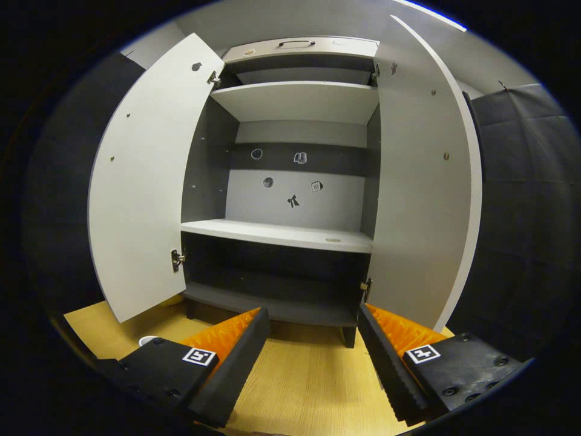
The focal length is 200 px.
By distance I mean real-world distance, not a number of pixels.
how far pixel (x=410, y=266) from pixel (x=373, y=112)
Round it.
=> 54 centimeters
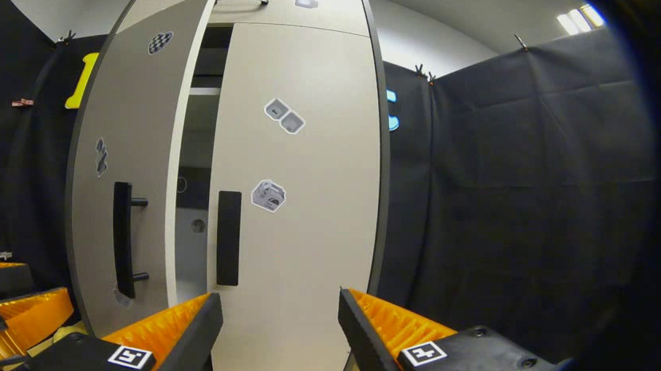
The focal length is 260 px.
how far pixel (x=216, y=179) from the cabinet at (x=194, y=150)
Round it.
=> 33 centimeters
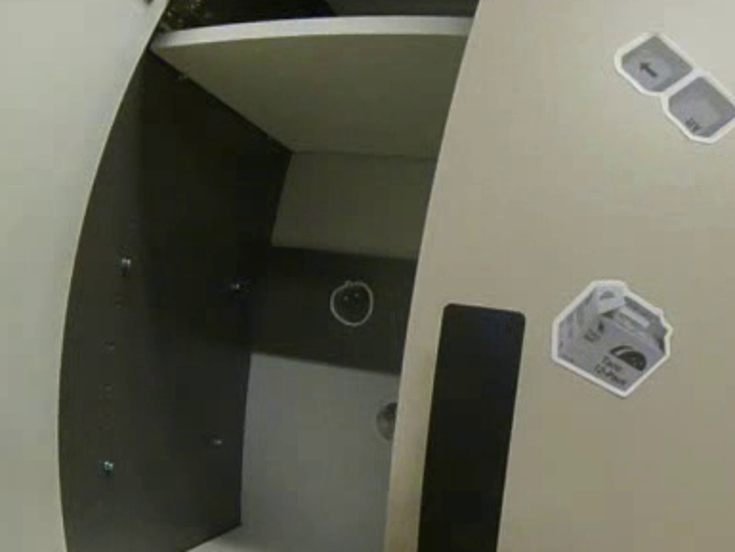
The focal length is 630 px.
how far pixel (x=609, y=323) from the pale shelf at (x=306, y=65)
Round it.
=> 30 centimeters
